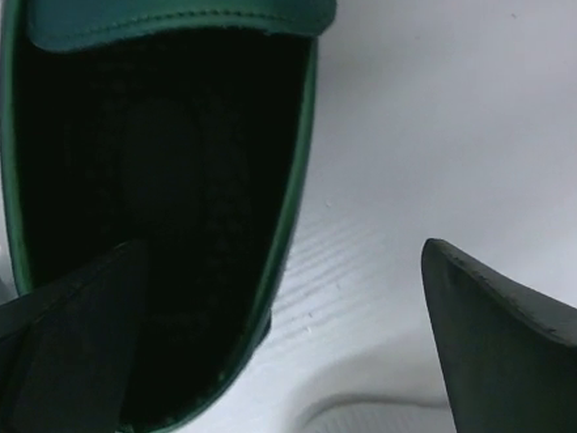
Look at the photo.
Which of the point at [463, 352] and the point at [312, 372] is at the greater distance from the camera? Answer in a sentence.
For the point at [463, 352] versus the point at [312, 372], the deeper object is the point at [312, 372].
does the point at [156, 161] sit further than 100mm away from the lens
Yes.
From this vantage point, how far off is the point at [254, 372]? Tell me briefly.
The point at [254, 372] is at a depth of 253mm.
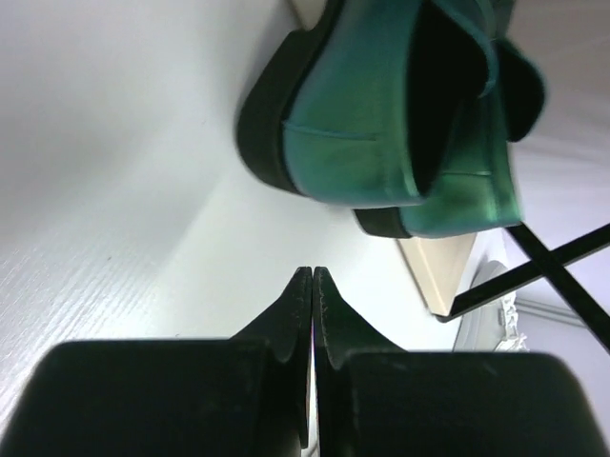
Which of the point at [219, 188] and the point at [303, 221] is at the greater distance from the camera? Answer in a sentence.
For the point at [219, 188] versus the point at [303, 221], the deeper object is the point at [303, 221].
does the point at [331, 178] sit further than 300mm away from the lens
No.
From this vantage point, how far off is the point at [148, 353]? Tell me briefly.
The point at [148, 353] is at a depth of 34mm.
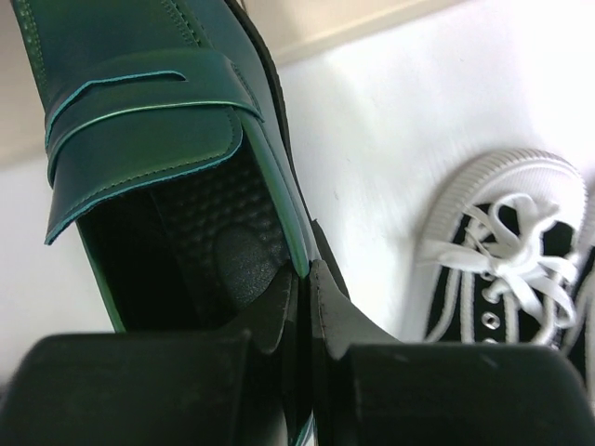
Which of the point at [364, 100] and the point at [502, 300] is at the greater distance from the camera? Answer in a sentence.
For the point at [364, 100] versus the point at [502, 300], the deeper object is the point at [364, 100].
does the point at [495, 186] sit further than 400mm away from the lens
No.
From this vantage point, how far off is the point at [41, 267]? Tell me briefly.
The point at [41, 267] is at a depth of 293mm.
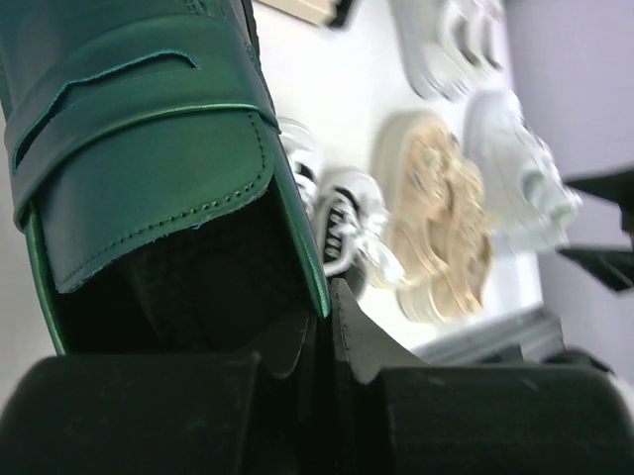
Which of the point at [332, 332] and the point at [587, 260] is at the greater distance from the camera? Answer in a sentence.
For the point at [332, 332] versus the point at [587, 260], the deeper object is the point at [587, 260].
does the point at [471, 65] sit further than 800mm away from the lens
No.
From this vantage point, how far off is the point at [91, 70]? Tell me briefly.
The point at [91, 70] is at a depth of 104mm.
